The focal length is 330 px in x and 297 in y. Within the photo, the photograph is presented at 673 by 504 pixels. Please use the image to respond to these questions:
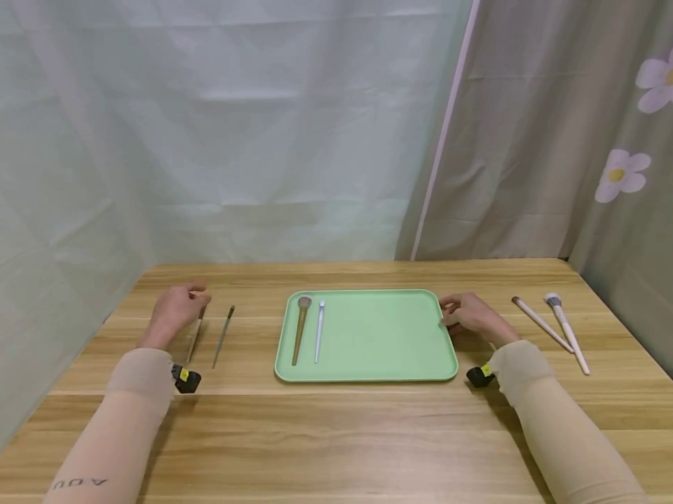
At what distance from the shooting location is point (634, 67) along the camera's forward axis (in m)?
0.527

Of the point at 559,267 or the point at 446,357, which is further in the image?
the point at 559,267

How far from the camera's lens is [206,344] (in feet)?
2.004

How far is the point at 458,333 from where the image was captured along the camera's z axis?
0.599 metres

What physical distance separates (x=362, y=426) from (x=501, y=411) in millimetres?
210

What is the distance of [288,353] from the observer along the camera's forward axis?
22.84 inches

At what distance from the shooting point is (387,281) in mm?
721

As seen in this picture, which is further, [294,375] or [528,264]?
[528,264]

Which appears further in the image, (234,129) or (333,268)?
(333,268)

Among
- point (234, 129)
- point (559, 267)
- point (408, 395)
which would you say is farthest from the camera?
point (559, 267)

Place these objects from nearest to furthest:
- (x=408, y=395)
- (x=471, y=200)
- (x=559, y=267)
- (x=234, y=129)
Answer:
(x=408, y=395), (x=234, y=129), (x=471, y=200), (x=559, y=267)

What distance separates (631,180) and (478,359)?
46.6 cm

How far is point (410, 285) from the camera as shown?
0.706m

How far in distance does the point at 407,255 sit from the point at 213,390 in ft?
1.653

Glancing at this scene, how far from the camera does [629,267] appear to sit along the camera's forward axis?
613 millimetres

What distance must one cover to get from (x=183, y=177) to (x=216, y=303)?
0.291 metres

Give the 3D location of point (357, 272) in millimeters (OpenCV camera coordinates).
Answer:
(49, 53, 752)

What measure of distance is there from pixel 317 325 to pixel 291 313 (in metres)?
0.060

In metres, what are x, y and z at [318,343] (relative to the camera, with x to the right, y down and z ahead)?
(-0.033, 0.182, 0.595)

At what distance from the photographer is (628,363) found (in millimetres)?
536

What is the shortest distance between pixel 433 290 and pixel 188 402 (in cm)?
49.5

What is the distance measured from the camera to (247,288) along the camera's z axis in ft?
2.406

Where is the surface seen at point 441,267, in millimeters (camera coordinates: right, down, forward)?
(244, 41, 761)
